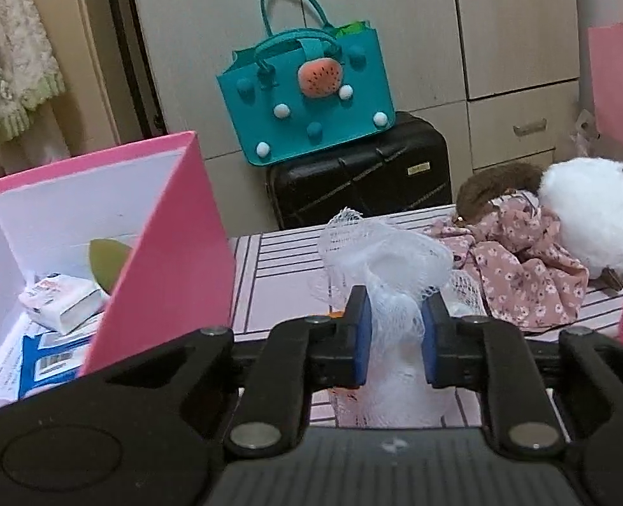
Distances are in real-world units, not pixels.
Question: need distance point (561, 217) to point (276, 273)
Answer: Approx. 19.9 centimetres

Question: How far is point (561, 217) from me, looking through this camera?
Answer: Approx. 24.8 centimetres

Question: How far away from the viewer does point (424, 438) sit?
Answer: Approx. 6.1 centimetres

